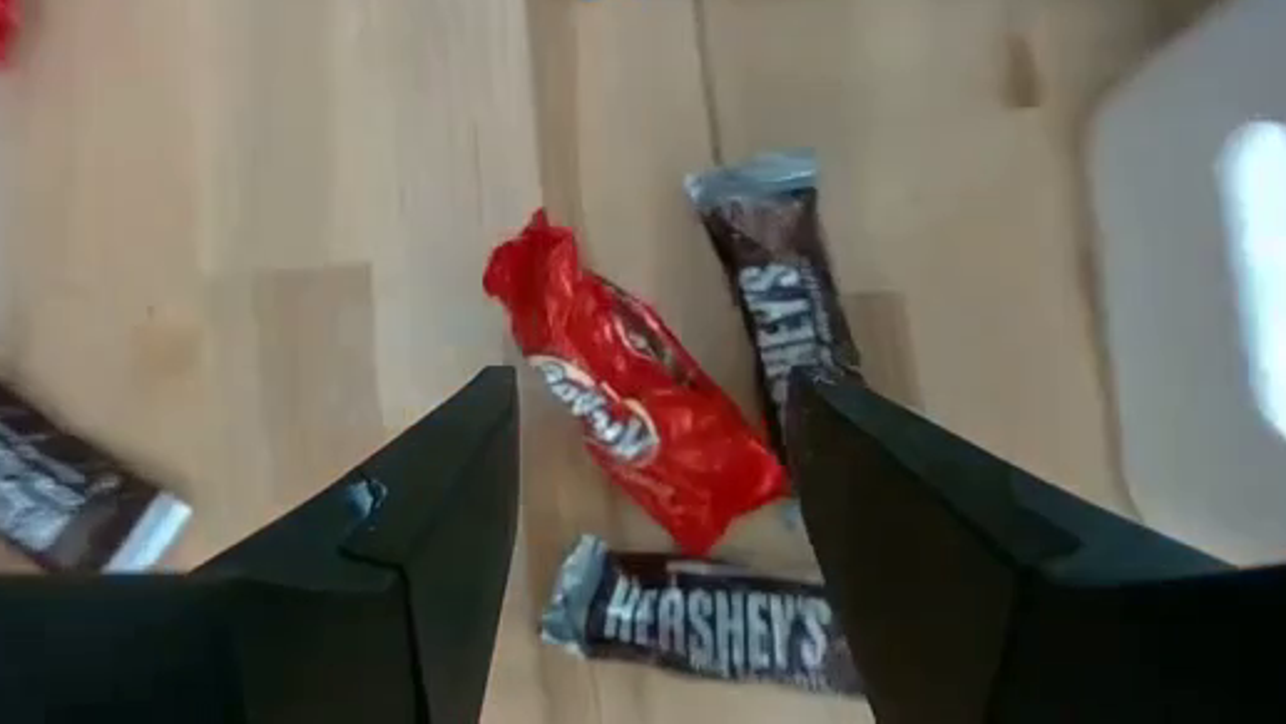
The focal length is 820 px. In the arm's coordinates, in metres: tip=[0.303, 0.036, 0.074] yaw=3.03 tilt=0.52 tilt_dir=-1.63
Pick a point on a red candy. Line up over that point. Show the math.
Red candy: pixel (670, 441)
Going straight down, the gripper lands at: (658, 408)
Offset right in the picture: about 0.002 m
Offset up in the picture: about -0.007 m
Picture right, in the arm's axes = (cos(yaw), sin(yaw)) = (cos(3.03), sin(3.03)) = (-0.994, 0.111)
Picture up, in the arm's axes = (-sin(yaw), cos(yaw)) = (-0.111, -0.994)
Move = offset right * picture right + offset up * picture up = 0.002 * (-0.994, 0.111) + (-0.007) * (-0.111, -0.994) = (-0.001, 0.007) m
Target = tip + move = (0.303, 0.036) + (-0.001, 0.007) = (0.302, 0.043) m
Length of the move = sqrt((-0.001)^2 + 0.007^2) = 0.007 m
Already lined up (within 0.02 m)? 0.007 < 0.02, so yes
